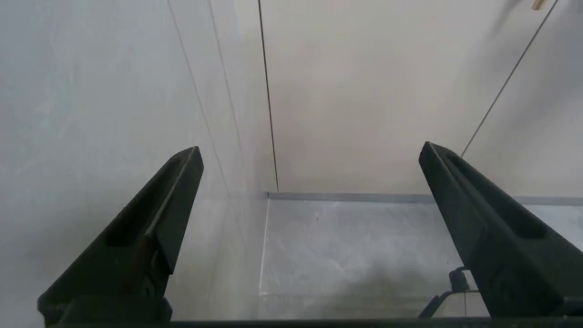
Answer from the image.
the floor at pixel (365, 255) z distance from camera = 723 millimetres
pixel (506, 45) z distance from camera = 433 millimetres
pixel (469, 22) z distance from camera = 408 millimetres
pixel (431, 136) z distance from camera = 579 millimetres
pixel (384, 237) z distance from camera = 754 millimetres
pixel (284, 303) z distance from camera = 655 millimetres
